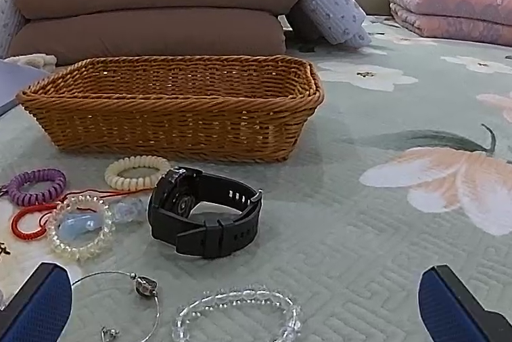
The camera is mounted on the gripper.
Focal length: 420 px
> is the black watch at 180,190 too wide for a gripper opening of 1.3 in? Return JSON.
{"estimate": true}
> Which direction in the image, down or up, should the black watch at 180,190 be moved toward the wicker basket at 214,108? Return JSON.
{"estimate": "up"}
